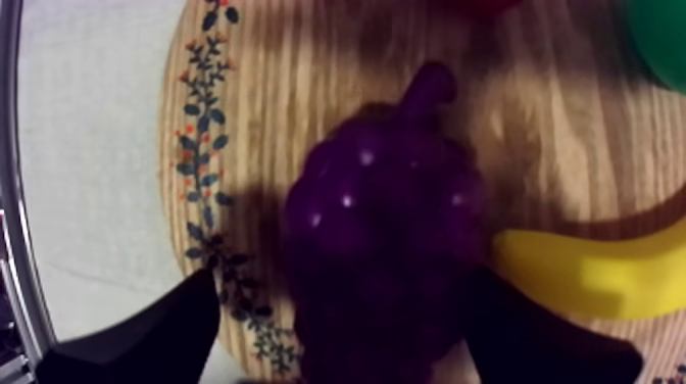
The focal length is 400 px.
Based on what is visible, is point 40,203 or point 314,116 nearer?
point 314,116

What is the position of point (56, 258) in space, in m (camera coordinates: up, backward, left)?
(-0.039, -0.187, 0.179)

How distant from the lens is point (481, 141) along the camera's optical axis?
0.140 metres

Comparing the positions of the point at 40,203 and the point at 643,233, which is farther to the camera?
the point at 40,203

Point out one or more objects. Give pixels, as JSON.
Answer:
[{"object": "grapes", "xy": [378, 225]}]

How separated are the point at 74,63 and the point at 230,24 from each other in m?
0.101

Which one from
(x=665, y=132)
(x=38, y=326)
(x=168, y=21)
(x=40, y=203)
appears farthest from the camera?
(x=38, y=326)

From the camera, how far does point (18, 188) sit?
0.606 ft

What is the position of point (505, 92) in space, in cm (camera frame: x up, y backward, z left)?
(3.7, -13.6, -5.6)

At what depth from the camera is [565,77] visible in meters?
0.131

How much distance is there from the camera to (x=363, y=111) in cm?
14.4

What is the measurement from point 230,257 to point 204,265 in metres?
0.013

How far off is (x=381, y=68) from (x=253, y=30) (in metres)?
0.051

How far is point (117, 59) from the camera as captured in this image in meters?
0.157

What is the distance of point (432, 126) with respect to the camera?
0.466ft

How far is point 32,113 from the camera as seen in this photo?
0.172 metres

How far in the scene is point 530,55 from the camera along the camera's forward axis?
0.132 metres

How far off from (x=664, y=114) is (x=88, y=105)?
265 mm
